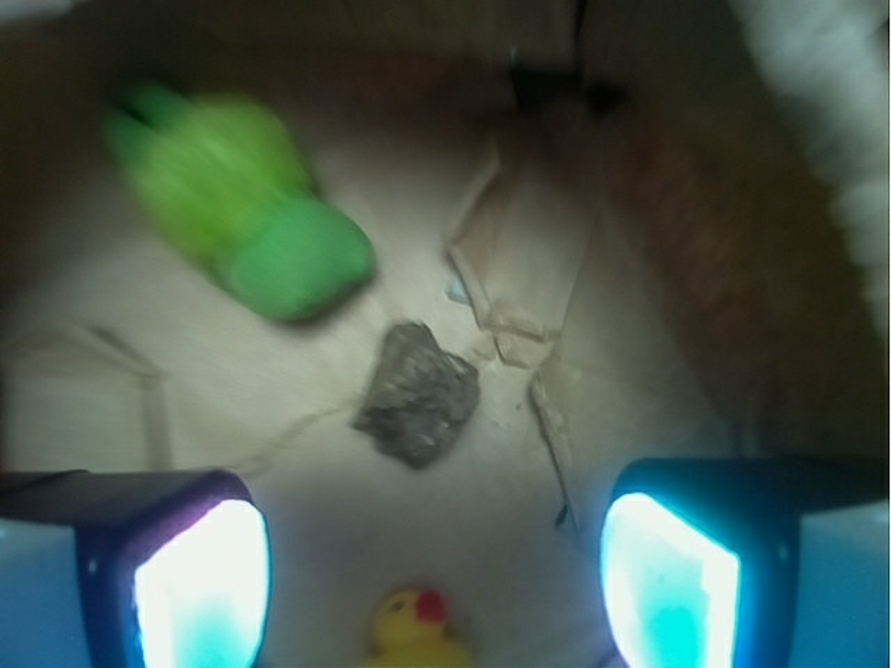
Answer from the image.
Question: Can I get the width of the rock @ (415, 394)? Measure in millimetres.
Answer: 31 millimetres.

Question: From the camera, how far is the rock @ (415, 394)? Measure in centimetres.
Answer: 12.9 centimetres.

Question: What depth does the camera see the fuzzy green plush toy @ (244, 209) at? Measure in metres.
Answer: 0.109 metres.

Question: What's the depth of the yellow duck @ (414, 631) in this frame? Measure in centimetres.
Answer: 12.0 centimetres.

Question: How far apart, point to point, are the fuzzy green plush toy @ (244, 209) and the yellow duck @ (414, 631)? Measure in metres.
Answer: 0.117 metres.

